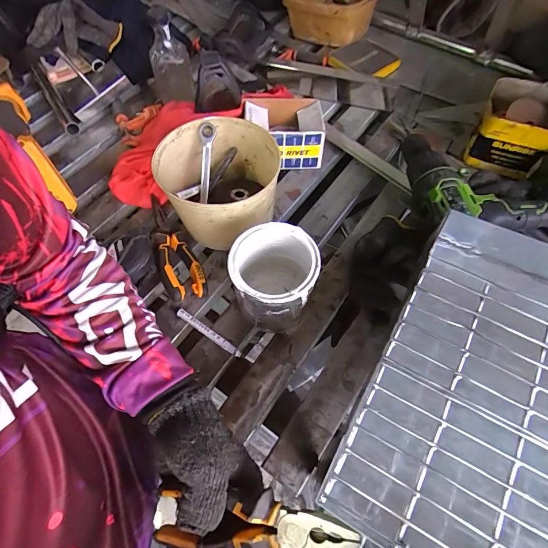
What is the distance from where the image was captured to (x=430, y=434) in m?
0.26

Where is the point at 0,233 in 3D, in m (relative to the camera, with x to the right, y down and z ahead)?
(-0.201, -0.029, 0.249)

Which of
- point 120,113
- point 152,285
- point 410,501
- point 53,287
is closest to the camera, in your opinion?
point 410,501

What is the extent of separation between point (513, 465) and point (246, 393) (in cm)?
26.8

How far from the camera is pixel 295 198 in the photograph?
55.7 centimetres

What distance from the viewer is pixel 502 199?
0.47 m

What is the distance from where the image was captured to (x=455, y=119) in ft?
1.98

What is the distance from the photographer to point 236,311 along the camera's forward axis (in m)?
0.47

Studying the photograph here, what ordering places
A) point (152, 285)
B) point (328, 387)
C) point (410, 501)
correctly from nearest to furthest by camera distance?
1. point (410, 501)
2. point (328, 387)
3. point (152, 285)

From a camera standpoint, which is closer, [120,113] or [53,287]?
[53,287]

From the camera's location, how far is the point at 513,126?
0.47 m

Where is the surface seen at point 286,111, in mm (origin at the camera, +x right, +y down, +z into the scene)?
(21, -273, 571)

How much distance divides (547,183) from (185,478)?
1.839ft

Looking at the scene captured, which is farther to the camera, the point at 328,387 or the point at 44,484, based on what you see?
the point at 328,387

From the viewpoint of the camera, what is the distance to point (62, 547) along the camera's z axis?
0.26m

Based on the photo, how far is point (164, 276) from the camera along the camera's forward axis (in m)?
0.45

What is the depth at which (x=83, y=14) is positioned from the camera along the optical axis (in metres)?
0.65

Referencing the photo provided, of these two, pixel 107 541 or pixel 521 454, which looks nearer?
pixel 521 454

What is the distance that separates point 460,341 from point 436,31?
66.0 cm

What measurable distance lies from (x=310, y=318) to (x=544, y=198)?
14.03 inches

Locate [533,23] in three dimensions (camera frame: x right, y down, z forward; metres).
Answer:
(0.479, -0.463, 0.626)

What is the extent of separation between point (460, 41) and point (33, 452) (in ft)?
2.98

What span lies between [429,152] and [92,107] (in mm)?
626
